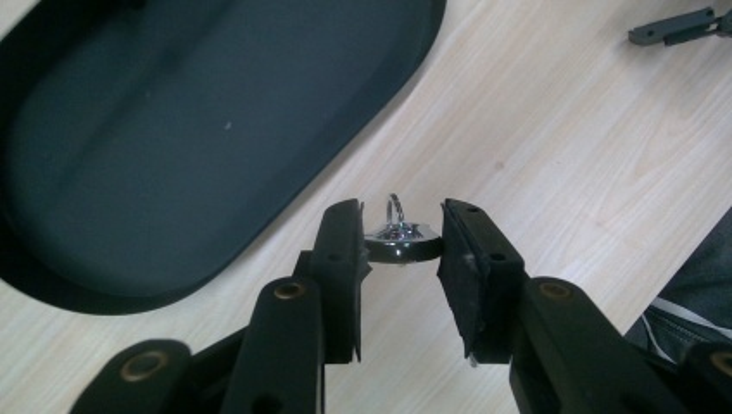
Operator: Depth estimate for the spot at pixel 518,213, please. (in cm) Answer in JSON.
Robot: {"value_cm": 25.0}
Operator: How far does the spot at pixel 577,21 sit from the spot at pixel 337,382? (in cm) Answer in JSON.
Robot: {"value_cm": 28.5}
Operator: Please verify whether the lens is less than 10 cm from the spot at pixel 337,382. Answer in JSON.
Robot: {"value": false}
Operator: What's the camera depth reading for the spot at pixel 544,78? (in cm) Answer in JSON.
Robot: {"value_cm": 24.5}
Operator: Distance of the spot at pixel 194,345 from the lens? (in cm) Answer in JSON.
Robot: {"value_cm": 23.1}
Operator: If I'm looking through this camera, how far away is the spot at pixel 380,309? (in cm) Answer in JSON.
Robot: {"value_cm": 24.4}
